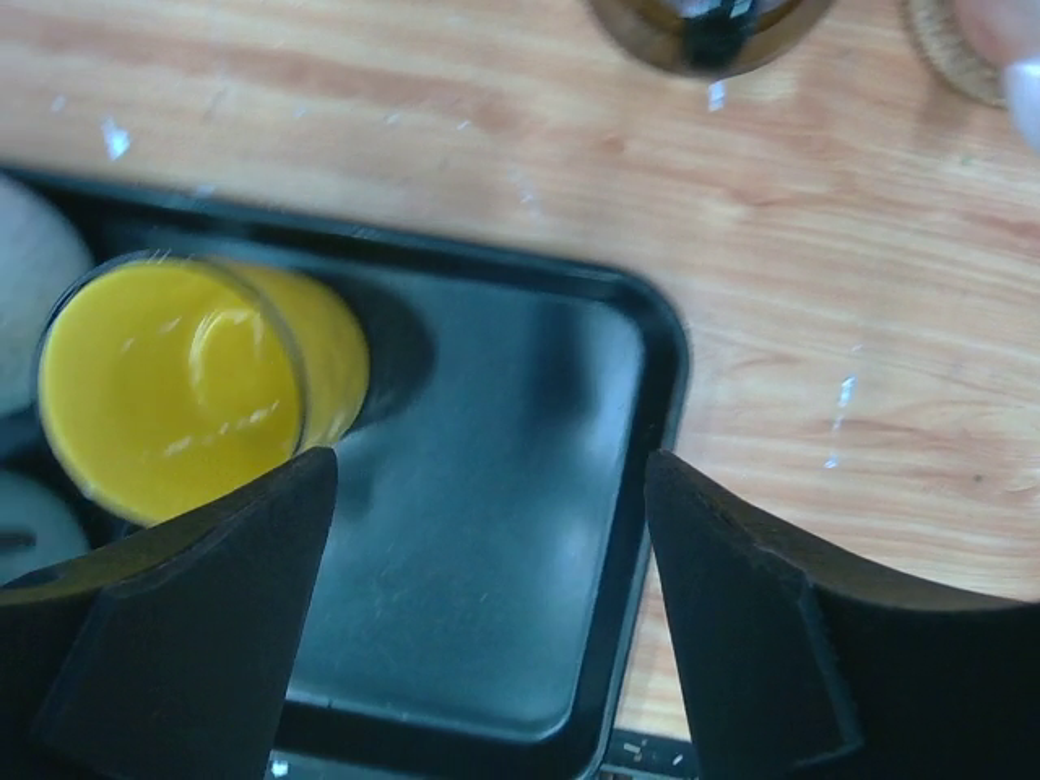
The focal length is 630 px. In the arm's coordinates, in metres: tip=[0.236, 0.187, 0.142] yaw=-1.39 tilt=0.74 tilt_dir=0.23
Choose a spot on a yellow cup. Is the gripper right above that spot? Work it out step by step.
Yellow cup: pixel (189, 374)
Spot straight below the gripper: (512, 394)
Gap right in the image ~ -0.135 m
Gap up in the image ~ 0.010 m
Image right, in the arm's axes = (cos(yaw), sin(yaw)) = (cos(-1.39), sin(-1.39)) = (0.180, -0.984)
Image up, in the arm's axes = (-sin(yaw), cos(yaw)) = (0.984, 0.180)
Move = gap right * image right + gap up * image up = -0.135 * (0.180, -0.984) + 0.010 * (0.984, 0.180) = (-0.014, 0.135) m
Target = tip + move = (0.236, 0.187) + (-0.014, 0.135) = (0.222, 0.322) m
Length of the move = sqrt((-0.014)**2 + 0.135**2) = 0.136 m
Lined up (within 0.02 m)? 0.136 >= 0.02, so no
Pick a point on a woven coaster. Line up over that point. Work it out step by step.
Woven coaster: pixel (940, 41)
Spot straight below the gripper: (512, 394)
Gap right in the image ~ 0.165 m
Gap up in the image ~ 0.142 m
Image right, in the arm's axes = (cos(yaw), sin(yaw)) = (cos(-1.39), sin(-1.39)) = (0.180, -0.984)
Image up, in the arm's axes = (-sin(yaw), cos(yaw)) = (0.984, 0.180)
Move = gap right * image right + gap up * image up = 0.165 * (0.180, -0.984) + 0.142 * (0.984, 0.180) = (0.169, -0.137) m
Target = tip + move = (0.236, 0.187) + (0.169, -0.137) = (0.405, 0.050) m
Length of the move = sqrt(0.169**2 + (-0.137)**2) = 0.218 m
Lined up to begin with (within 0.02 m)? 0.218 >= 0.02, so no
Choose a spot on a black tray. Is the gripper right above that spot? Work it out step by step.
Black tray: pixel (467, 634)
Spot straight below the gripper: (512, 394)
Gap right in the image ~ -0.021 m
Gap up in the image ~ -0.113 m
Image right, in the arm's axes = (cos(yaw), sin(yaw)) = (cos(-1.39), sin(-1.39)) = (0.180, -0.984)
Image up, in the arm's axes = (-sin(yaw), cos(yaw)) = (0.984, 0.180)
Move = gap right * image right + gap up * image up = -0.021 * (0.180, -0.984) + (-0.113) * (0.984, 0.180) = (-0.115, 0.000) m
Target = tip + move = (0.236, 0.187) + (-0.115, 0.000) = (0.121, 0.187) m
Length of the move = sqrt((-0.115)**2 + 0.000**2) = 0.115 m
Lined up (within 0.02 m)? 0.115 >= 0.02, so no
